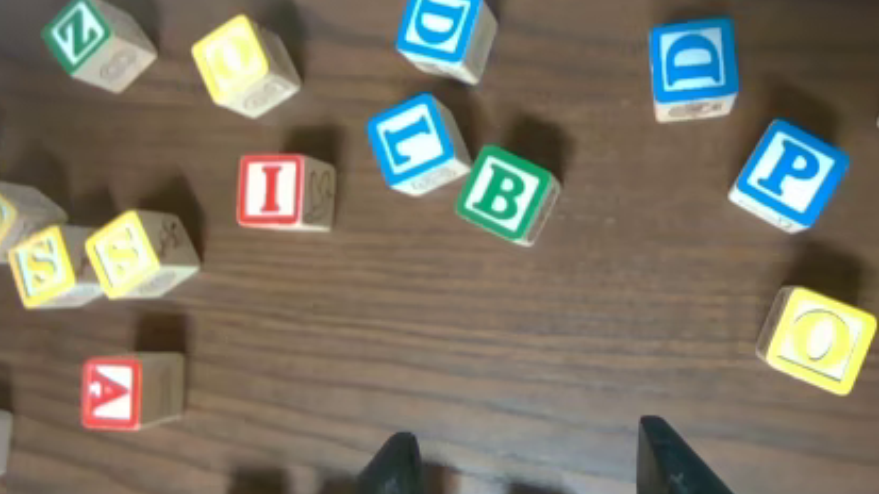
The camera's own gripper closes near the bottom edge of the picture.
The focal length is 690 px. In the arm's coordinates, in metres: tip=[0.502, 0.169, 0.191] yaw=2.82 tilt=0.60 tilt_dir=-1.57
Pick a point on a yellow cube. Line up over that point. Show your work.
Yellow cube: pixel (818, 333)
Where the gripper would land: (611, 382)
Gap right in the image ≈ 0.074 m
Gap up in the image ≈ 0.021 m
Image right, in the arm's axes = (cos(yaw), sin(yaw)) = (cos(2.82), sin(2.82)) = (-0.949, 0.316)
Image up, in the arm's axes = (-sin(yaw), cos(yaw)) = (-0.316, -0.949)
Move = gap right × image right + gap up × image up = 0.074 × (-0.949, 0.316) + 0.021 × (-0.316, -0.949) = (-0.077, 0.003) m
Target = tip + move = (0.502, 0.169) + (-0.077, 0.003) = (0.425, 0.172) m
Distance to move = √((-0.077)² + 0.003²) = 0.077 m
Lined up before the move (within 0.02 m)? 0.077 ≥ 0.02, so no
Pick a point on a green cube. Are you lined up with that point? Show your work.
Green cube: pixel (509, 194)
Where the gripper would land: (611, 382)
Gap right in the image ≈ -0.036 m
Gap up in the image ≈ 0.072 m
Image right, in the arm's axes = (cos(yaw), sin(yaw)) = (cos(2.82), sin(2.82)) = (-0.949, 0.316)
Image up, in the arm's axes = (-sin(yaw), cos(yaw)) = (-0.316, -0.949)
Move = gap right × image right + gap up × image up = -0.036 × (-0.949, 0.316) + 0.072 × (-0.316, -0.949) = (0.011, -0.080) m
Target = tip + move = (0.502, 0.169) + (0.011, -0.080) = (0.513, 0.089) m
Distance to move = √(0.011² + (-0.080)²) = 0.081 m
Lined up (within 0.02 m)? 0.081 ≥ 0.02, so no
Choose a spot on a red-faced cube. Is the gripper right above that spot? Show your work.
Red-faced cube: pixel (288, 182)
Where the gripper would land: (611, 382)
Gap right in the image ≈ -0.130 m
Gap up in the image ≈ 0.081 m
Image right, in the arm's axes = (cos(yaw), sin(yaw)) = (cos(2.82), sin(2.82)) = (-0.949, 0.316)
Image up, in the arm's axes = (-sin(yaw), cos(yaw)) = (-0.316, -0.949)
Move = gap right × image right + gap up × image up = -0.130 × (-0.949, 0.316) + 0.081 × (-0.316, -0.949) = (0.098, -0.118) m
Target = tip + move = (0.502, 0.169) + (0.098, -0.118) = (0.600, 0.051) m
Distance to move = √(0.098² + (-0.118)²) = 0.153 m
Lined up (within 0.02 m)? 0.153 ≥ 0.02, so no
